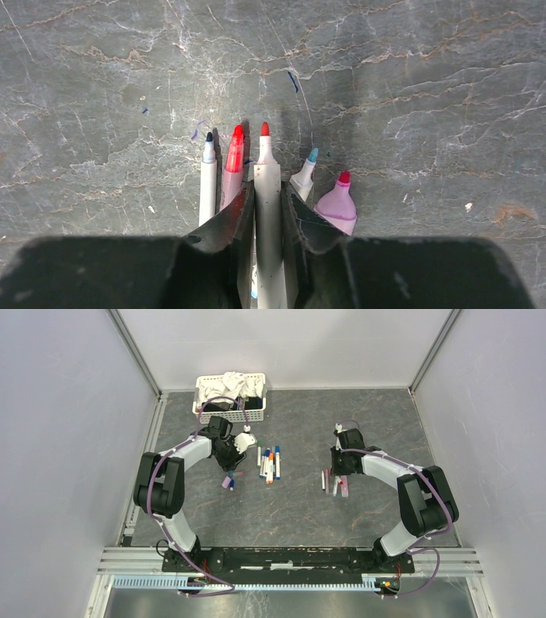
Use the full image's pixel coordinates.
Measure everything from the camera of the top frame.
Query: how far is the red-tipped pen at (265, 174) off the gripper centerline, left or right (centimeters)?
Result: left by 0.1 cm
